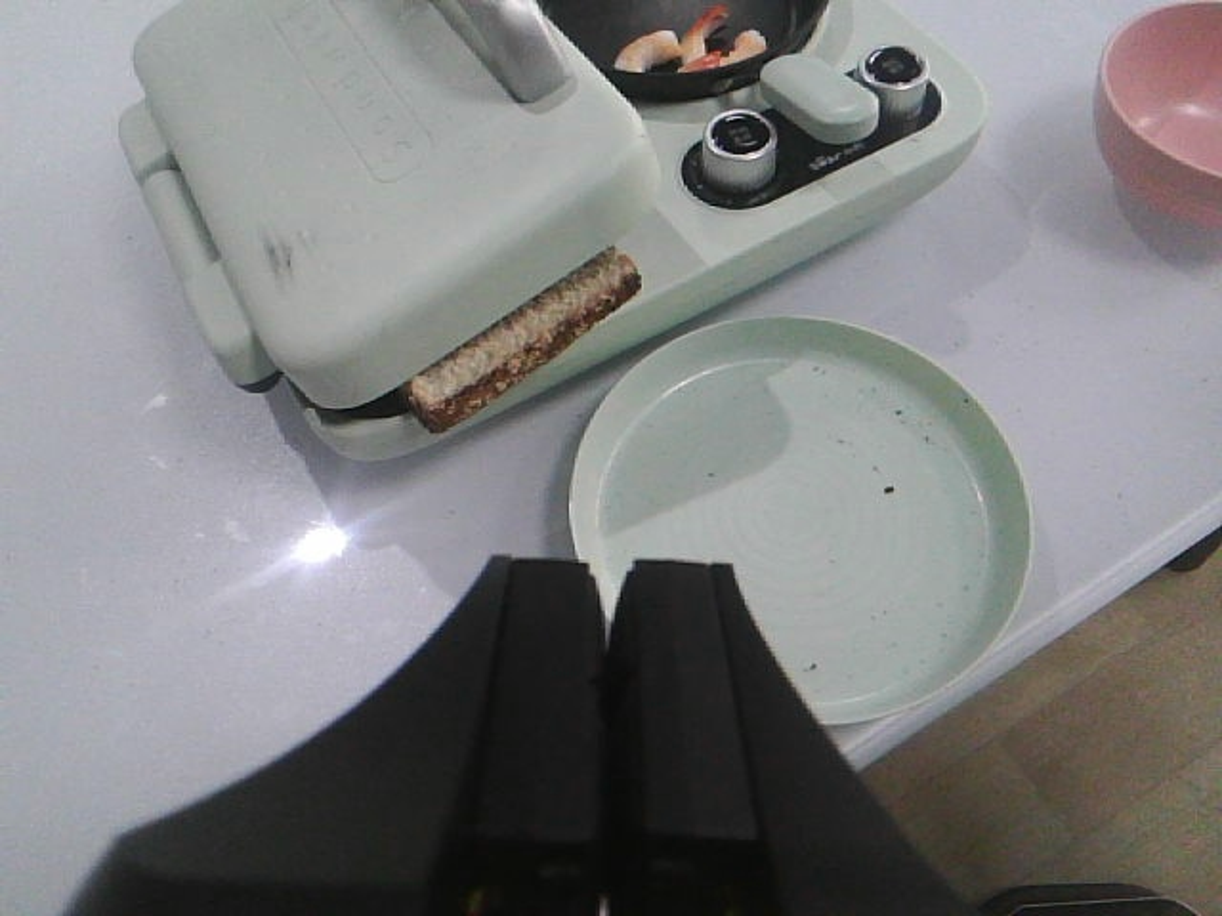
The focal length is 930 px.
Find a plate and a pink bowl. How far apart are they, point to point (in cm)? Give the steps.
Plate: at (804, 453), depth ≈ 41.2 cm
Pink bowl: at (1159, 71), depth ≈ 50.8 cm
Offset in the image plane ≈ 29.2 cm
Depth offset = 50.8 - 41.2 = 9.6 cm
Straight-line distance = √(offset in the image plane² + depth offset²) = √(29.2² + 9.6²) = 30.7 cm
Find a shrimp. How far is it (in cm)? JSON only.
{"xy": [652, 48], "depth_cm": 47.5}
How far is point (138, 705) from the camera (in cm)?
37.5
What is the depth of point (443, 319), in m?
0.344
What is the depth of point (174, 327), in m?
0.479
